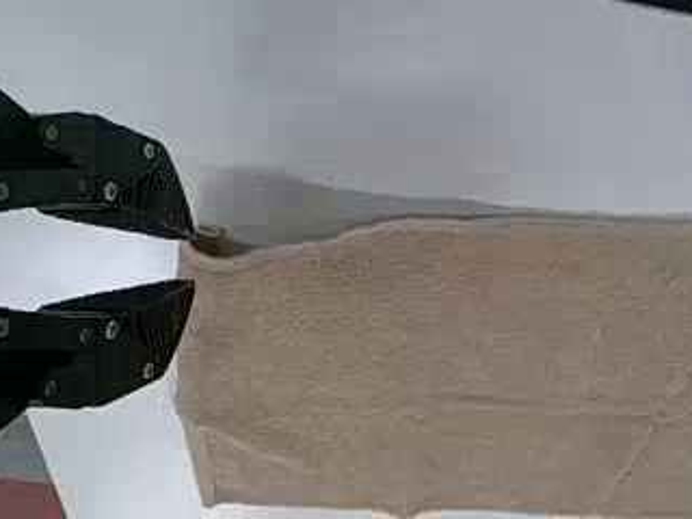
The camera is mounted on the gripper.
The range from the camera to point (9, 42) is 22.2 cm.
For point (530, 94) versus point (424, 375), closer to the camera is point (530, 94).
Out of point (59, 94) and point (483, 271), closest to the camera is point (59, 94).
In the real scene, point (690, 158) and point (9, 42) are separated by 34.3 cm, point to point.
